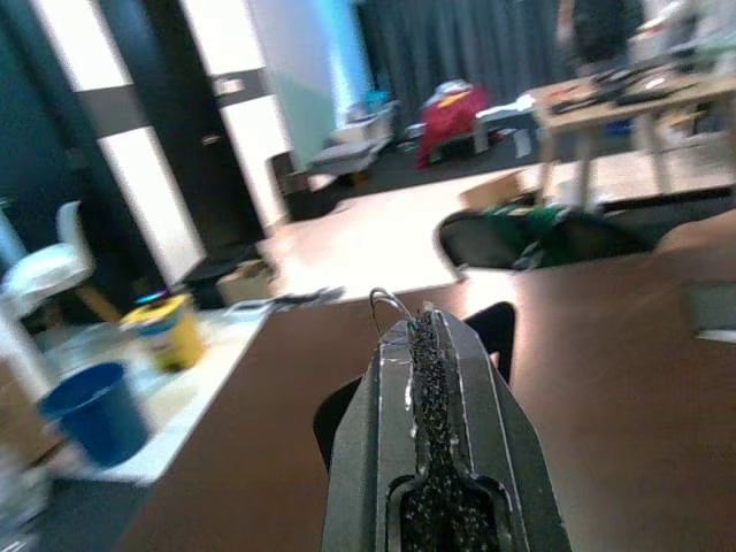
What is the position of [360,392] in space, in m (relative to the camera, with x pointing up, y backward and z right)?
(-0.021, -0.085, -0.002)

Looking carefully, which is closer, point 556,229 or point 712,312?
point 712,312

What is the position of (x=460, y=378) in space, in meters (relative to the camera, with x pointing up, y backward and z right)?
(-0.018, -0.081, 0.015)

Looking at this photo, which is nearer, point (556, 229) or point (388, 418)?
point (388, 418)

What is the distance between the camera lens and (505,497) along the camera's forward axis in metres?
0.063

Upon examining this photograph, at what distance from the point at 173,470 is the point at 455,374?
47.5cm

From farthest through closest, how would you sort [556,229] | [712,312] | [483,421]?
[556,229], [712,312], [483,421]

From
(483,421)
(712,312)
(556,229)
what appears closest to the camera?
(483,421)

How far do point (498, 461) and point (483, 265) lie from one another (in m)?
0.920

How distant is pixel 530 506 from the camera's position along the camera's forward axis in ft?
0.207

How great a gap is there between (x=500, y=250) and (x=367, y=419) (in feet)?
2.837

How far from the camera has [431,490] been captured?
0.212ft

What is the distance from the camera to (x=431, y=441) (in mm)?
71

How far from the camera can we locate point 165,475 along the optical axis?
1.526ft

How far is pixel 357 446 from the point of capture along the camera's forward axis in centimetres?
7.3

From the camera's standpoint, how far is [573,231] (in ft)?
2.623

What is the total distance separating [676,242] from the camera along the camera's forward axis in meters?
0.959

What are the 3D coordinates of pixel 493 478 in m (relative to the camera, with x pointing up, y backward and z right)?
(-0.029, -0.065, 0.017)

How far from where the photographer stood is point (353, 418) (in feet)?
0.258
